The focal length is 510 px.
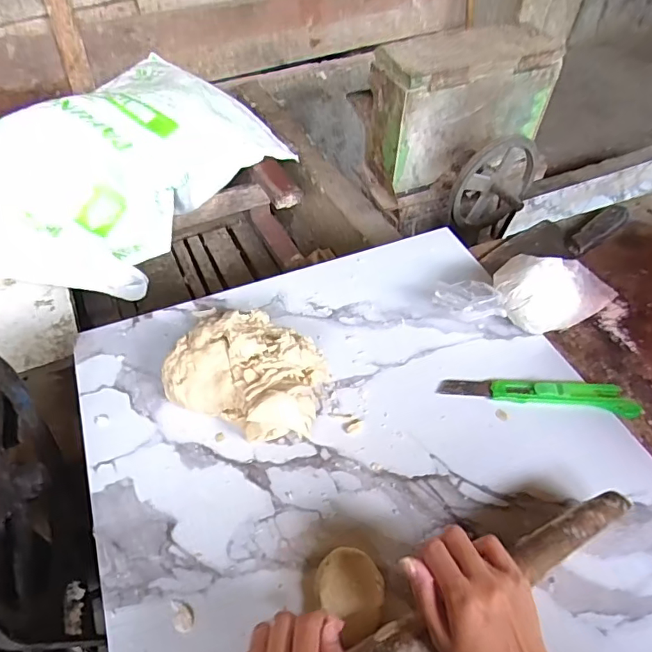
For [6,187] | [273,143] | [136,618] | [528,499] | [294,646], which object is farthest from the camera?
[273,143]

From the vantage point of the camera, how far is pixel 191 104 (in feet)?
3.251

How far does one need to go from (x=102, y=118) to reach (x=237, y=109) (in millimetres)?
285

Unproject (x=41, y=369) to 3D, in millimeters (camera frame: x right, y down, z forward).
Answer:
(-455, 70, 816)

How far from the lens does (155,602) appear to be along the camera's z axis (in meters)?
0.405

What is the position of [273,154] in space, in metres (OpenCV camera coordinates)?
(-0.113, -0.369, 1.093)

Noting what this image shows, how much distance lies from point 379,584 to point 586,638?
161 millimetres

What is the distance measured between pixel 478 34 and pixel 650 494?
2.887ft

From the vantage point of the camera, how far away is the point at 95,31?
1.260 m

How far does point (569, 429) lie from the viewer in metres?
0.494

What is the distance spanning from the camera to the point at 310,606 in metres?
0.398

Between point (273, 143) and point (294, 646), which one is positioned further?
point (273, 143)

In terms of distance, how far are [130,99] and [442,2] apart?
1267mm

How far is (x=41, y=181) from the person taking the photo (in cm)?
89.7

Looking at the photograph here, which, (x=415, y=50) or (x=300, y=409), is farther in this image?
(x=415, y=50)

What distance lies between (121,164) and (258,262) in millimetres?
386

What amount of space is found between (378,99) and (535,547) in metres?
0.828

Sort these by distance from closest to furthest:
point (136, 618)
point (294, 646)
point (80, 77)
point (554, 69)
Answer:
point (294, 646), point (136, 618), point (554, 69), point (80, 77)

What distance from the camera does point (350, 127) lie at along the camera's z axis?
1.710 metres

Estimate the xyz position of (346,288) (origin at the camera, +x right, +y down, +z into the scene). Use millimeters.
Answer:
(26, -46, 625)

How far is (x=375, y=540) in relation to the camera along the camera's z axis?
17.17 inches

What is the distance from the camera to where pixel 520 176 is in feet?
3.458
